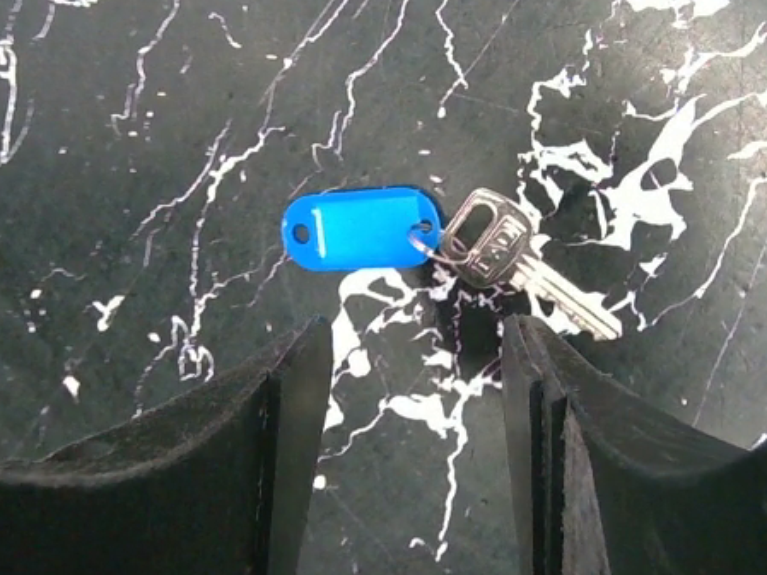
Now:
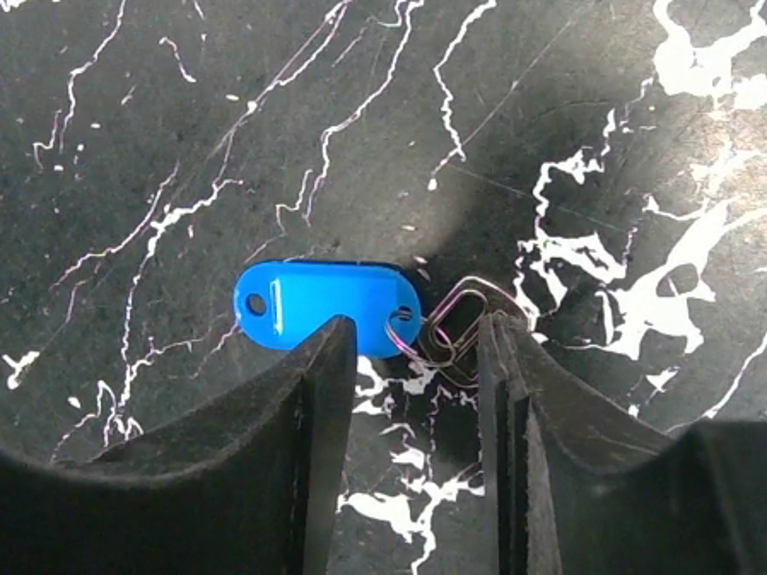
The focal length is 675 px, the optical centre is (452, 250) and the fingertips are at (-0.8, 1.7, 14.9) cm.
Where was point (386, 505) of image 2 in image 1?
[422, 405]
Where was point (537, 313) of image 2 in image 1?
[539, 216]
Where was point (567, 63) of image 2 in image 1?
out of view
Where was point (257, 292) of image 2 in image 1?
[301, 222]
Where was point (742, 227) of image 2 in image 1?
[710, 121]
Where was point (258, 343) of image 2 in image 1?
[305, 268]
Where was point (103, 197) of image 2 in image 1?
[169, 154]
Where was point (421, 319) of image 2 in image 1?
[439, 231]
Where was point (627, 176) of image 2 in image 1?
[607, 87]
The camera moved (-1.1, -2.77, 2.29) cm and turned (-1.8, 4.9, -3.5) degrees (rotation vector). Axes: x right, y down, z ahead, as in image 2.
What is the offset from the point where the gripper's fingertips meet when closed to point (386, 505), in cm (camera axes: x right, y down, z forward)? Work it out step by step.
Match in image 1: (422, 405)
Lens distortion: small
Without the rotation = (422, 405) rotated by (1.8, -4.9, 3.5) degrees = (355, 380)
Disparity in y = 380 - 505 = -125 px
Pixels from centre = 380 - 250 = 130 px
Depth = (focal length · move down - pixels from centre · move ahead) / disparity = (675 · (-2.77) - 130 · 2.29) / (-125) = (-1869.75 - 297.7) / (-125) = -2167.45 / (-125) = 17.3 cm
Right of the camera = (x - centre x) · depth / focal length = (386 - 452) · 17.3 / 675 = -1.7 cm
Down from the camera = (y - centre y) · depth / focal length = (505 - 250) · 17.3 / 675 = 6.5 cm
From the fingertips = (right, down, depth) - fingertips = (-1.7, 6.5, 17.3) - (-0.8, 1.7, 14.9) = (-0.9, 4.8, 2.4) cm
Is that point where the fingertips would close? no
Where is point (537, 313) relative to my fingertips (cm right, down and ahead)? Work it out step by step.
Match in image 1: (539, 216)
Lens distortion: small
Without the rotation = (539, 216) rotated by (1.8, -4.9, 3.5) degrees = (484, 199)
Disparity in y = 199 - 313 = -114 px
Pixels from centre = 199 - 250 = -51 px
Depth = (focal length · move down - pixels from centre · move ahead) / disparity = (675 · (-2.77) - (-51) · 2.29) / (-114) = (-1869.75 - (-116.79)) / (-114) = -1752.96 / (-114) = 15.4 cm
Right of the camera = (x - centre x) · depth / focal length = (537 - 452) · 15.4 / 675 = 1.9 cm
Down from the camera = (y - centre y) · depth / focal length = (313 - 250) · 15.4 / 675 = 1.4 cm
From the fingertips = (right, down, depth) - fingertips = (1.9, 1.4, 15.4) - (-0.8, 1.7, 14.9) = (2.7, -0.3, 0.5) cm
Is that point where the fingertips would close? maybe
